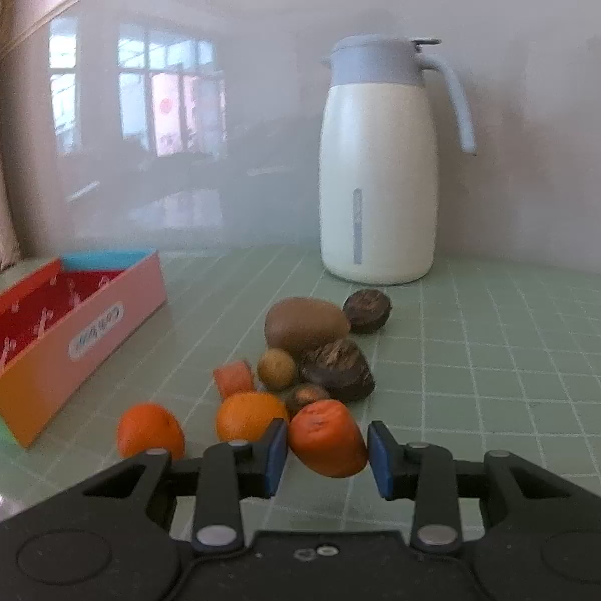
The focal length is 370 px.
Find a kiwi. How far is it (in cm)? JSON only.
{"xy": [306, 324], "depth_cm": 25.1}
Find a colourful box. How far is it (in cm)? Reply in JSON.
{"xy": [86, 331], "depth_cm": 25.5}
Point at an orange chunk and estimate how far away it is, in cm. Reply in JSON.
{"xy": [234, 379], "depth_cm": 21.8}
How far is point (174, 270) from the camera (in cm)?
45.5
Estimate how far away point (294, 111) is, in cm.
41.8
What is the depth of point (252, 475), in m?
0.089
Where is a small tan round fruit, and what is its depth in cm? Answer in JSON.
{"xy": [277, 369], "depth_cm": 23.4}
